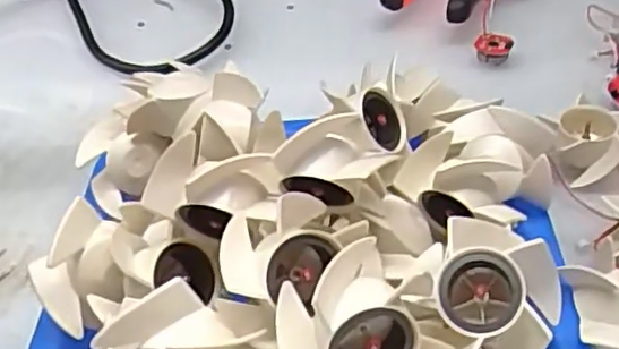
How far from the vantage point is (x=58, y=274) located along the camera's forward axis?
235mm

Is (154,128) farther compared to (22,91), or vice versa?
(22,91)

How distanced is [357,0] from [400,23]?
32 mm

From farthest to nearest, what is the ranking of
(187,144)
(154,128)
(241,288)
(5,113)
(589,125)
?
1. (5,113)
2. (589,125)
3. (154,128)
4. (187,144)
5. (241,288)

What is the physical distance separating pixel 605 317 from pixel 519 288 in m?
0.040

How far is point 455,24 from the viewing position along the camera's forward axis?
1.304 ft

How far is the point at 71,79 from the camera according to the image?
40.6cm

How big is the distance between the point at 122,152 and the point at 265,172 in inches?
3.38

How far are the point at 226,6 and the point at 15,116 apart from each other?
0.413 feet

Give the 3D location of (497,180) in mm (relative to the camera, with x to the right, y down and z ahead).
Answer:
(65, 2, 250)

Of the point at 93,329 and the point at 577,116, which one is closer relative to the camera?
the point at 93,329

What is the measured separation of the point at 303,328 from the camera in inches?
7.86

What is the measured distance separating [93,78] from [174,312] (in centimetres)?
23.8

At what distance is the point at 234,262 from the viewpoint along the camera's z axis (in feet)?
0.664

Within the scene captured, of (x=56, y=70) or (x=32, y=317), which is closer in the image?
(x=32, y=317)

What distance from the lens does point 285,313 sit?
200 millimetres

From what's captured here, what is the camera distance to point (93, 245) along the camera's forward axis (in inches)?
9.28

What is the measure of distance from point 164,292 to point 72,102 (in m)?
0.224

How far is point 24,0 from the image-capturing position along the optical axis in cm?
48.1

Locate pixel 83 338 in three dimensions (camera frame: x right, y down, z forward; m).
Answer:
(-0.069, 0.050, 0.234)

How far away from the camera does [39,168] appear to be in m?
0.354

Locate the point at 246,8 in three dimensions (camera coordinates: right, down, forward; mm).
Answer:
(-37, -99, 448)

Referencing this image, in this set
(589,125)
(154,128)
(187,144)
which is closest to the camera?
(187,144)
